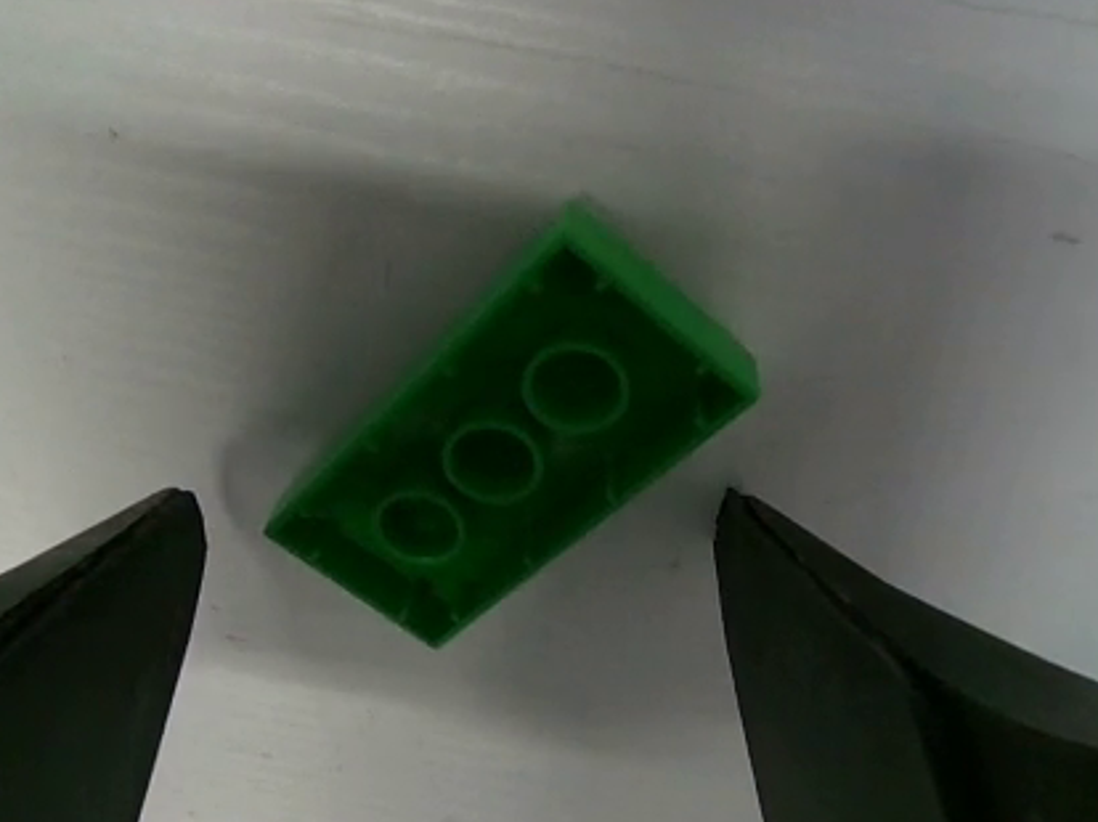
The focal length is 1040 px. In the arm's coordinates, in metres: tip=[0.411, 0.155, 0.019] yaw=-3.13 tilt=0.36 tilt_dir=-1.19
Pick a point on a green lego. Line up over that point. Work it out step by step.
Green lego: pixel (587, 375)
Spot straight below the gripper: (458, 518)
Gap right in the image ≈ 0.017 m
Gap up in the image ≈ 0.028 m
Image right, in the arm's axes = (cos(yaw), sin(yaw)) = (cos(-3.13), sin(-3.13)) = (-1.000, -0.012)
Image up, in the arm's axes = (-sin(yaw), cos(yaw)) = (0.012, -1.000)
Move = gap right × image right + gap up × image up = 0.017 × (-1.000, -0.012) + 0.028 × (0.012, -1.000) = (-0.017, -0.028) m
Goal = tip + move = (0.411, 0.155) + (-0.017, -0.028) = (0.394, 0.127) m
Length of the move = √((-0.017)² + (-0.028)²) = 0.033 m
Lined up to begin with (within 0.02 m)? 0.033 ≥ 0.02, so no
